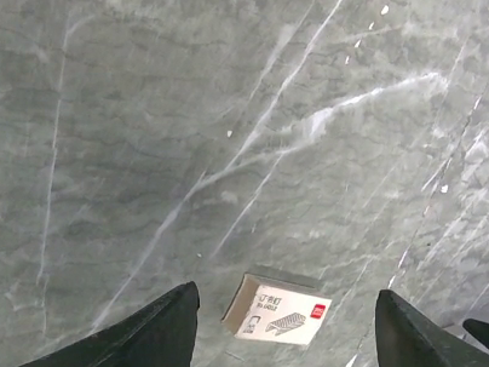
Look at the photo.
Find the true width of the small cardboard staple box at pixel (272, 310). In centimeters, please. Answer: 3.2
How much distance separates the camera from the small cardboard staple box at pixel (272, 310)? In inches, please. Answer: 9.5
